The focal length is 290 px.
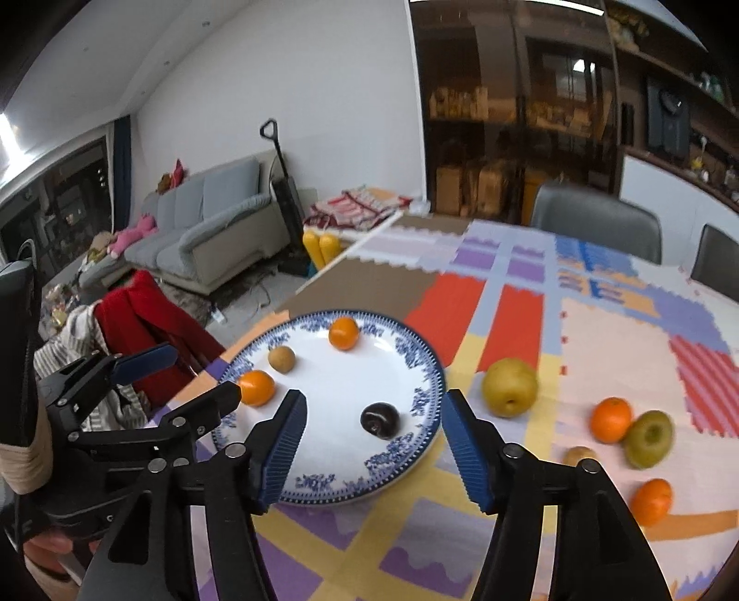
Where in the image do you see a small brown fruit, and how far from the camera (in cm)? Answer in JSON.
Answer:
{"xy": [579, 456], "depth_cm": 15.2}

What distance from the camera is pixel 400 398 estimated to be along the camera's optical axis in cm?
23.8

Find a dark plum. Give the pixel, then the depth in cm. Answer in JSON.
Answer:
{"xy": [379, 420], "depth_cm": 20.2}

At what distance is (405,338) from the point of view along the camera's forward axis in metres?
0.29

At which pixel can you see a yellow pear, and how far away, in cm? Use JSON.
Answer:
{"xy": [510, 388], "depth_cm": 19.3}

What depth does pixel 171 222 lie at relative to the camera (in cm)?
246.5

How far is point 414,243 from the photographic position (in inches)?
19.74

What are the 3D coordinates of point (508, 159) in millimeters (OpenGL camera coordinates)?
(597, 709, -1022)

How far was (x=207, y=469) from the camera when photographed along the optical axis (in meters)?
0.06

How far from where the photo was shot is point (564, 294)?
342 mm

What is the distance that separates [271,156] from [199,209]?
99.9cm

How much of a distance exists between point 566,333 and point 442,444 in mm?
206

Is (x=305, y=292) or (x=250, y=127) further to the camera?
(x=250, y=127)

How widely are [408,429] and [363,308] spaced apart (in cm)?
18.4

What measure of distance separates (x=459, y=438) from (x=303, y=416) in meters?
0.06

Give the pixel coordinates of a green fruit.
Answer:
(648, 439)

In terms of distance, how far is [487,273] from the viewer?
0.40 meters

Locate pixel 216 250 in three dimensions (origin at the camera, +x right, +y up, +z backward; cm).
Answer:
(-99.8, 43.3, -157.2)

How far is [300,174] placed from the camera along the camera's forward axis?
1813 millimetres

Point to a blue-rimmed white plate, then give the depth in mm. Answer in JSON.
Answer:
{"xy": [342, 462], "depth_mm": 194}

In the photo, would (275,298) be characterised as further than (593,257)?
Yes

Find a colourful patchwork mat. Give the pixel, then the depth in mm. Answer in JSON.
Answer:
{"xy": [600, 332], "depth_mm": 273}

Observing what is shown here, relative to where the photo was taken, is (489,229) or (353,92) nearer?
(489,229)
